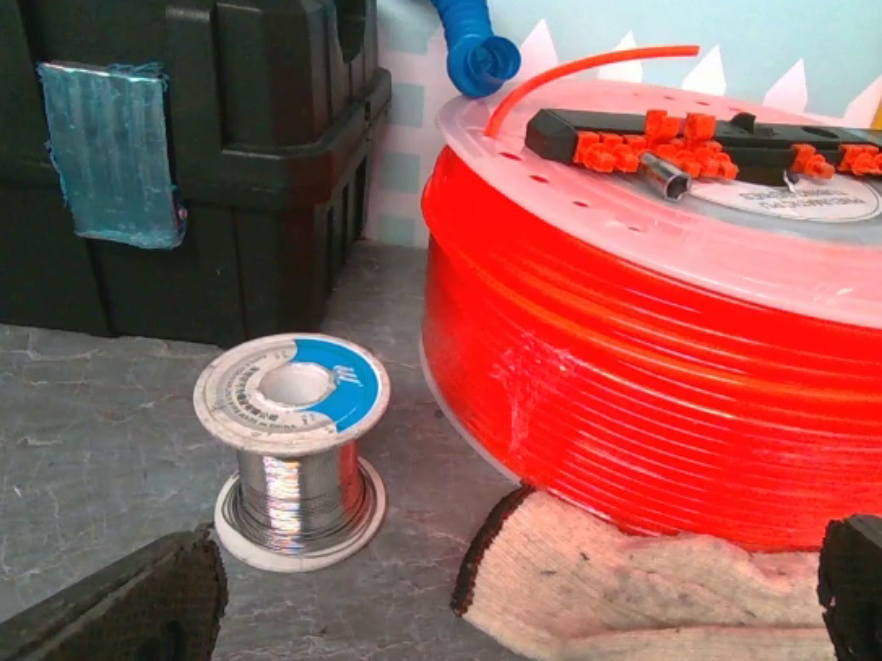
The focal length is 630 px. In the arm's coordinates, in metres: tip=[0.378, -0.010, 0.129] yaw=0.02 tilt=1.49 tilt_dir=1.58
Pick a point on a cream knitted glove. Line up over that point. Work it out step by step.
Cream knitted glove: at (665, 619)
Spot straight below the gripper: below the image
Offset right in the image ≈ 0.068 m
Offset up in the image ≈ 0.065 m
Image right, in the arm's axes = (cos(yaw), sin(yaw)) = (cos(0.02), sin(0.02)) = (1.000, 0.020)
Image up, in the arm's axes = (-sin(yaw), cos(yaw)) = (-0.020, 1.000)
Move = offset right × image right + offset up × image up = 0.068 × (1.000, 0.020) + 0.065 × (-0.020, 1.000) = (0.067, 0.066) m
New position = tip + move = (0.378, -0.010) + (0.067, 0.066) = (0.445, 0.056) m
Length of the move = √(0.067² + 0.066²) = 0.094 m
Lined up already (within 0.02 m)? 0.094 ≥ 0.02, so no
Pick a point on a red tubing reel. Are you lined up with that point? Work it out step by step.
Red tubing reel: at (713, 343)
Spot straight below the gripper: below the image
Offset right in the image ≈ 0.070 m
Offset up in the image ≈ 0.111 m
Image right, in the arm's axes = (cos(yaw), sin(yaw)) = (cos(0.02), sin(0.02)) = (1.000, 0.020)
Image up, in the arm's axes = (-sin(yaw), cos(yaw)) = (-0.020, 1.000)
Move = offset right × image right + offset up × image up = 0.070 × (1.000, 0.020) + 0.111 × (-0.020, 1.000) = (0.068, 0.112) m
New position = tip + move = (0.378, -0.010) + (0.068, 0.112) = (0.446, 0.102) m
Length of the move = √(0.068² + 0.112²) = 0.131 m
Lined up (within 0.02 m)? 0.131 ≥ 0.02, so no
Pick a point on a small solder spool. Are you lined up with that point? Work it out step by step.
Small solder spool: at (291, 440)
Spot straight below the gripper: below the image
Offset right in the image ≈ -0.059 m
Offset up in the image ≈ 0.085 m
Image right, in the arm's axes = (cos(yaw), sin(yaw)) = (cos(0.02), sin(0.02)) = (1.000, 0.020)
Image up, in the arm's axes = (-sin(yaw), cos(yaw)) = (-0.020, 1.000)
Move = offset right × image right + offset up × image up = -0.059 × (1.000, 0.020) + 0.085 × (-0.020, 1.000) = (-0.061, 0.084) m
New position = tip + move = (0.378, -0.010) + (-0.061, 0.084) = (0.317, 0.074) m
Length of the move = √((-0.061)² + 0.084²) = 0.104 m
Lined up (within 0.02 m)? 0.104 ≥ 0.02, so no
